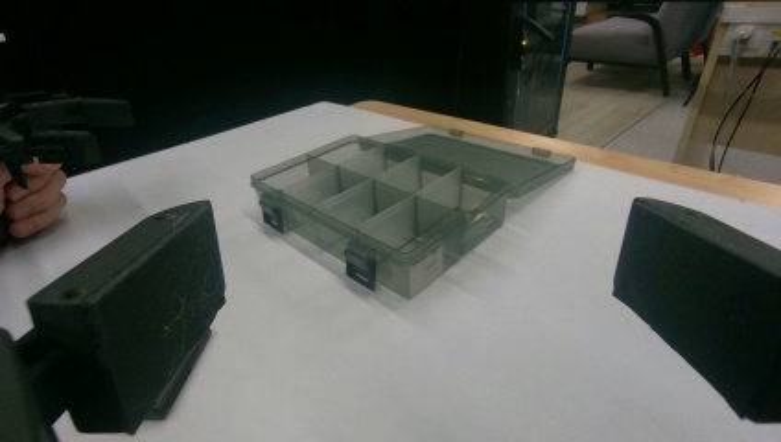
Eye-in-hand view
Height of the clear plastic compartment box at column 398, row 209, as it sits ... 41 millimetres
